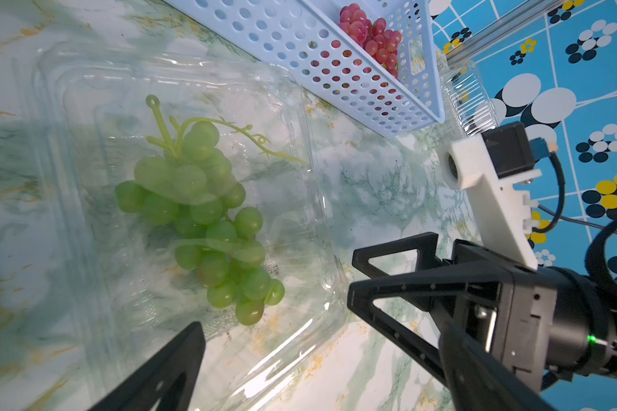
Operator: In image space from the wrist cam, does the gripper go up or down toward the blue basket seen at (285, 30)?
Robot: Move the hand up.
Operator: For the blue basket seen at (285, 30), what's the left/right correction for the gripper, in m?
Robot: Approximately 0.028 m left.
Operator: If we only count the gripper's forward direction, how far is the blue basket seen at (285, 30) from the fingertips, in m?
Robot: 0.187 m or so.
